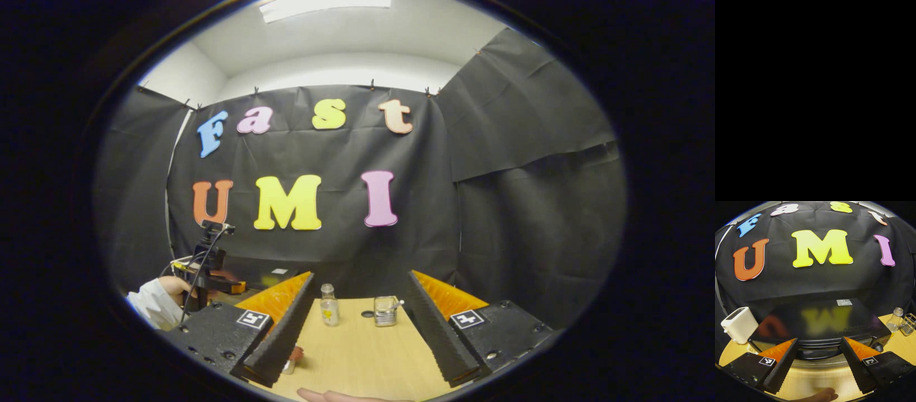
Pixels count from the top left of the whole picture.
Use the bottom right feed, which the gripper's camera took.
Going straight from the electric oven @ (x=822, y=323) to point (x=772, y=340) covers 11 cm.
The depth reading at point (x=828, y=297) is 47 cm.
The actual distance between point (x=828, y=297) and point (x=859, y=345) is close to 38 cm.
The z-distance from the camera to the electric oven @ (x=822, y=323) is 18 cm.
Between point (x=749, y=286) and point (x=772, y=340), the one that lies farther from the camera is point (x=749, y=286).
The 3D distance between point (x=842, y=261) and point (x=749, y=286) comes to 55 cm.
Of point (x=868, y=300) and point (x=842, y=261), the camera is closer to point (x=842, y=261).
